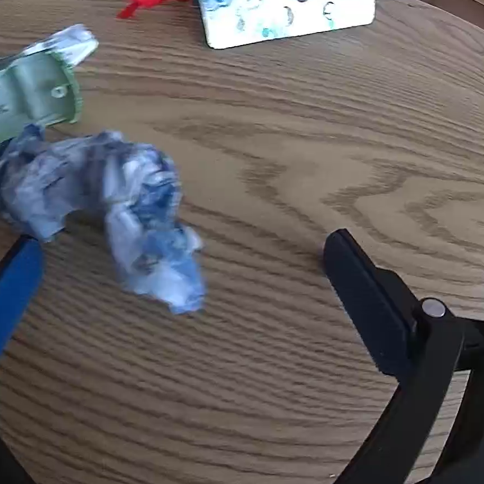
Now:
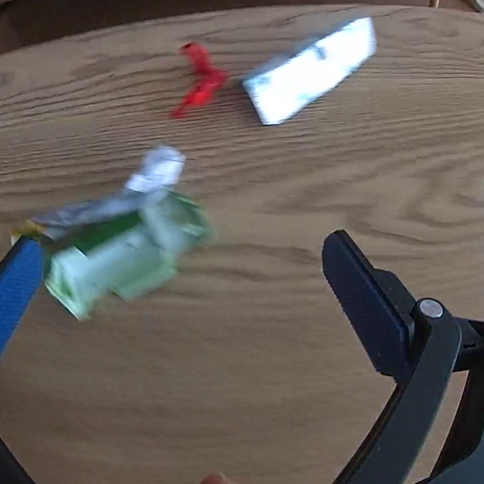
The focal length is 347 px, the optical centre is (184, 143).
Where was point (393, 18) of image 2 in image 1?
[418, 11]
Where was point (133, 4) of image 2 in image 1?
out of view
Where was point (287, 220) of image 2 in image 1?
[175, 143]
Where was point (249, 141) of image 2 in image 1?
[184, 56]
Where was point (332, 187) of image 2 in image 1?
[249, 130]
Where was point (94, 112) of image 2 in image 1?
out of view
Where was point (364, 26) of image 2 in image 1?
out of view
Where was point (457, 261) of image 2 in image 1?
hidden
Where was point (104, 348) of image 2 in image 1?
out of view
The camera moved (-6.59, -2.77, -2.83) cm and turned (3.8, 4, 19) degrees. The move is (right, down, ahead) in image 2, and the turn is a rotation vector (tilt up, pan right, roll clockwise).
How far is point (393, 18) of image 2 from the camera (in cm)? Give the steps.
In image 1: (418, 11)
Lens distortion: too large to triangulate
Depth by eye: about 26.5 cm
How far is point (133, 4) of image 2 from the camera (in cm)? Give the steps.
In image 1: out of view, so can't triangulate
Depth by eye: about 122.8 cm
